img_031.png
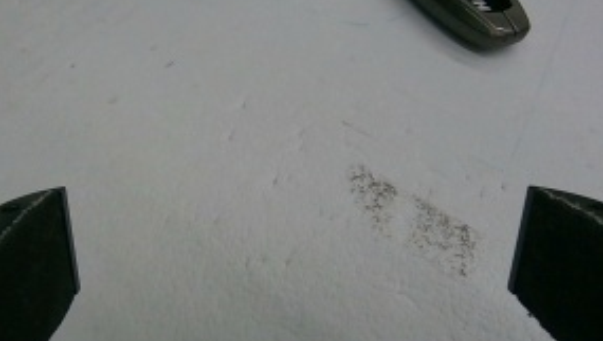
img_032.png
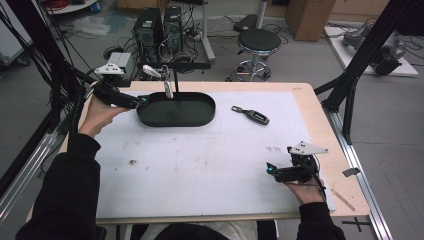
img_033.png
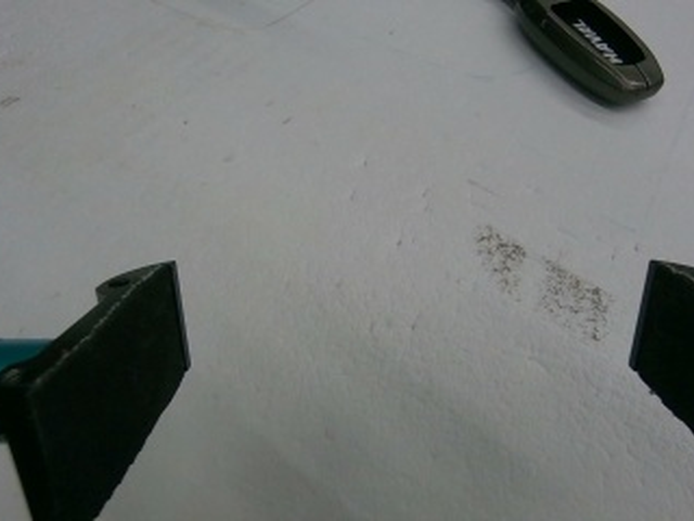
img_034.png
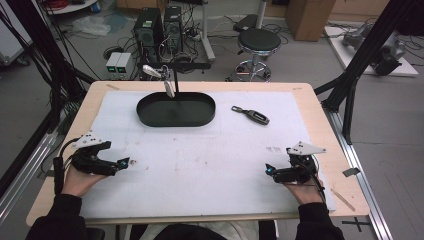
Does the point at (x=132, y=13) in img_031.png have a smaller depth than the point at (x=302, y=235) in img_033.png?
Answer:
No.
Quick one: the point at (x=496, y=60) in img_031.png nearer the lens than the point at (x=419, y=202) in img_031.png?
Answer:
No.
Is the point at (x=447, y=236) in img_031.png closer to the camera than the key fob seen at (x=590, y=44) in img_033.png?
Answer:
Yes.
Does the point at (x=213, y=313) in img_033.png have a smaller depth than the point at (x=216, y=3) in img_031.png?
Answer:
Yes.
